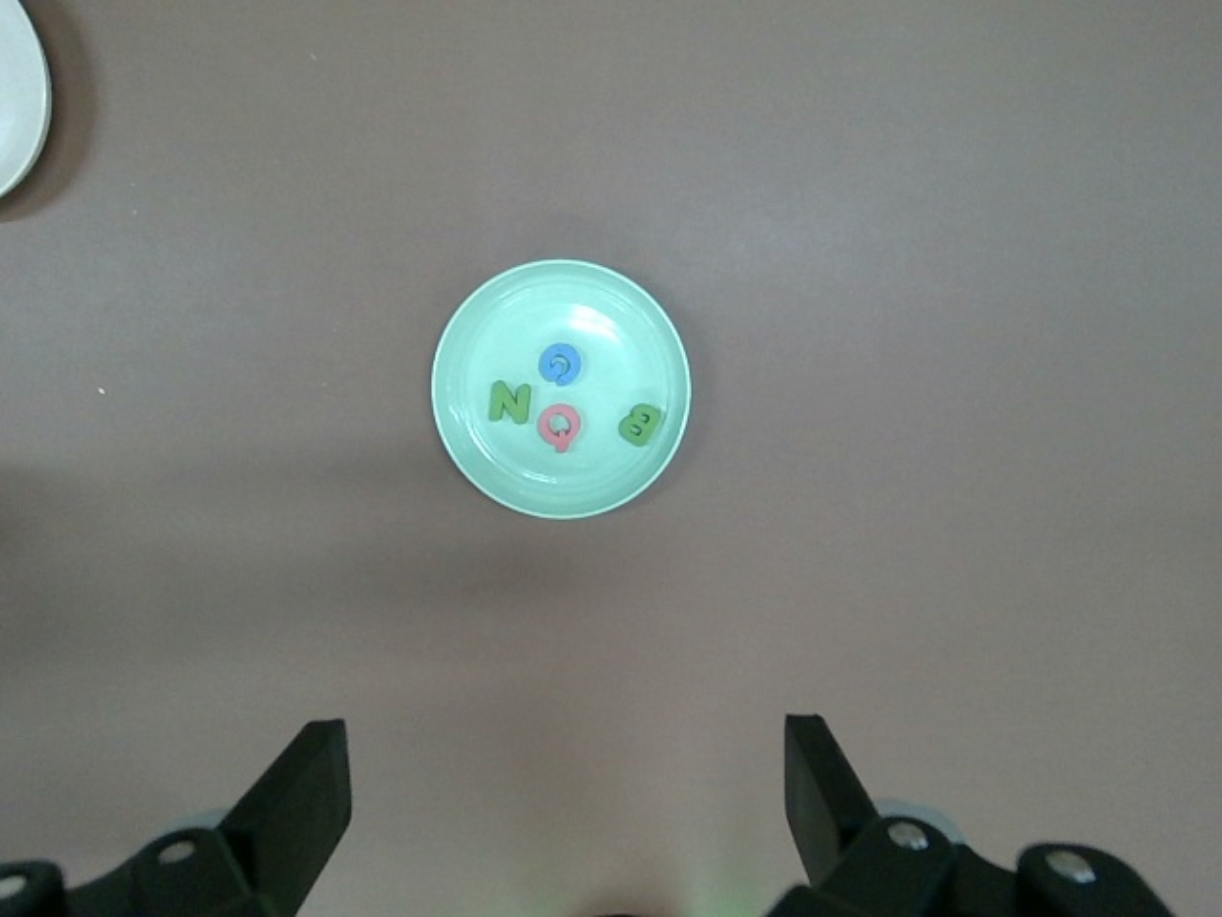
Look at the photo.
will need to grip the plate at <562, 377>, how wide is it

around 19.8 centimeters

